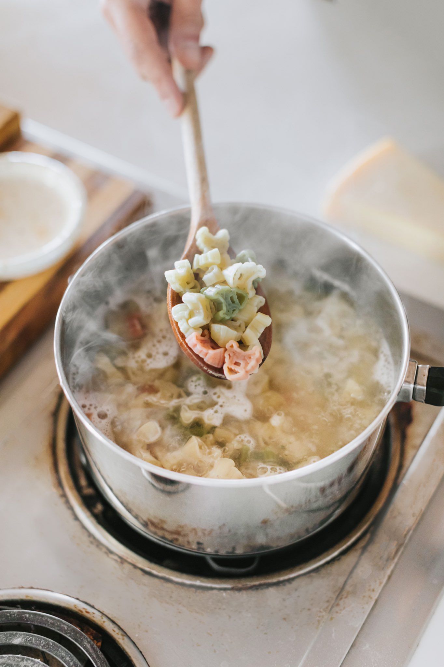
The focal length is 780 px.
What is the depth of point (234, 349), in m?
0.455
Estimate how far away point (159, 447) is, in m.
0.488
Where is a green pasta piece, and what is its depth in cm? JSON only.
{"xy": [225, 301], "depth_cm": 45.3}
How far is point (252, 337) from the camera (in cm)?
46.4
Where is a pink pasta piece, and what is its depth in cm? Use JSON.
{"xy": [241, 361], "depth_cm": 44.9}
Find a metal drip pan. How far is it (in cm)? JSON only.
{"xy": [211, 565], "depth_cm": 48.6}
